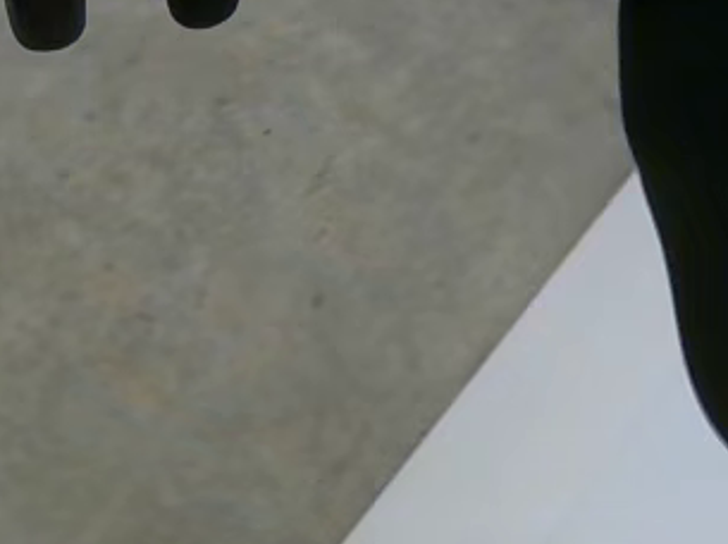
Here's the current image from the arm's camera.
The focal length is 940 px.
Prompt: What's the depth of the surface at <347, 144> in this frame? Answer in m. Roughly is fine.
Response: The range from the camera to the surface at <347, 144> is 0.54 meters.

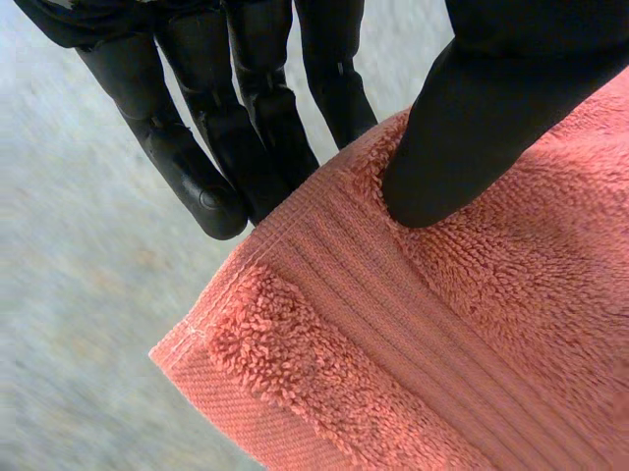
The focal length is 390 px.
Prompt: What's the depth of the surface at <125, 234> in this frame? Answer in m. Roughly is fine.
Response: The range from the camera to the surface at <125, 234> is 0.54 meters.

